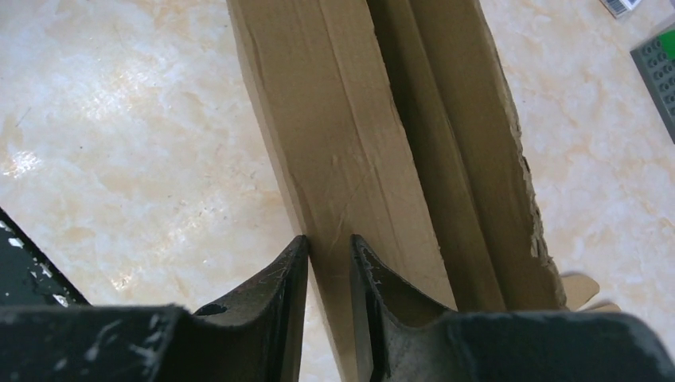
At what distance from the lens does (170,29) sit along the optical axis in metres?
0.31

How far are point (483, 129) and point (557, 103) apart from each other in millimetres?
295

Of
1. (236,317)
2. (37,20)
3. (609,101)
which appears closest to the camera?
(236,317)

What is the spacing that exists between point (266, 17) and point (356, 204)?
0.09 m

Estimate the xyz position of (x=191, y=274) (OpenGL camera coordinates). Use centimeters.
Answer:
(-13.3, -7.4, -31.0)

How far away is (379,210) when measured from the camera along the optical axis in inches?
6.06

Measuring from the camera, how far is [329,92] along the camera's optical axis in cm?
15.2

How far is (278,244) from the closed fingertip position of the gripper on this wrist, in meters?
0.19

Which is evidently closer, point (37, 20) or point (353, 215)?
point (353, 215)

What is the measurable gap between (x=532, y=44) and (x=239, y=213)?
364mm

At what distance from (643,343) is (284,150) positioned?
0.428 feet

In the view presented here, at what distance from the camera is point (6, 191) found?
11.14 inches

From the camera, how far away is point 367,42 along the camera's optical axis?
6.18 inches

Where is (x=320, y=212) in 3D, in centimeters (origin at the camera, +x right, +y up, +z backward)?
(-0.8, -0.8, -14.9)

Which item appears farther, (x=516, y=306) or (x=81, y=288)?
(x=81, y=288)

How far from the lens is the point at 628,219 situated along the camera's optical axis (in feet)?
1.33

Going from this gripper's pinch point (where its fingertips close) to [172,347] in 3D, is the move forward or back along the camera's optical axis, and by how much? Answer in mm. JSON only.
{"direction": "back", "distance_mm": 115}

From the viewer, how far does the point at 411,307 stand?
75 mm

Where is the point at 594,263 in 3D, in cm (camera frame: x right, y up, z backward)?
(29.7, -8.1, -39.4)

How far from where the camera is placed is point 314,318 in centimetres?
33.1

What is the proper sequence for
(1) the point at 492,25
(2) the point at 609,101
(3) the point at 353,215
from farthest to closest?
1. (2) the point at 609,101
2. (1) the point at 492,25
3. (3) the point at 353,215

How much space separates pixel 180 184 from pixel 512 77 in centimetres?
35.9

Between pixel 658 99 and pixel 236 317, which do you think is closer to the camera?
pixel 236 317

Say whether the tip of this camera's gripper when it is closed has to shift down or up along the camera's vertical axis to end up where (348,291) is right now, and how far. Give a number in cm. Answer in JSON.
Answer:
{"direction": "down", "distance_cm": 2.2}

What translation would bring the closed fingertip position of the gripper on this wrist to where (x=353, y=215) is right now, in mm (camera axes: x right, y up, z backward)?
(11, 11, -3)

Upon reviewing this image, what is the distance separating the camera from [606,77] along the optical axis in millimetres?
399

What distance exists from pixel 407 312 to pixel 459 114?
12.2 cm
